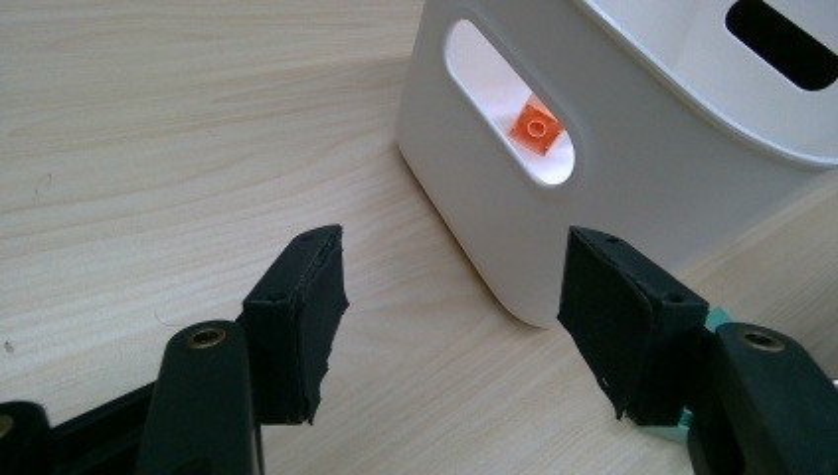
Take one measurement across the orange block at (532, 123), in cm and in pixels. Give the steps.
Physical span: about 3.0 cm
Edge pixels: (520, 115), (554, 138)
Span in pixels = sqrt((554 - 520)^2 + (138 - 115)^2) = 41 px
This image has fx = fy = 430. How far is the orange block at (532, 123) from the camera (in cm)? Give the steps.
Distance from the camera = focal length * physical span / span in pixels = 430 * 3.0 / 41 = 31.5 cm
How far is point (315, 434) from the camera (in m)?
0.179
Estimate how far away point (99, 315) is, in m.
0.183
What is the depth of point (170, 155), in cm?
23.5
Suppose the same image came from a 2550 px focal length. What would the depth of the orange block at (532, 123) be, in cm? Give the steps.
Distance from the camera = focal length * physical span / span in pixels = 2550 * 3.0 / 41 = 186.6 cm
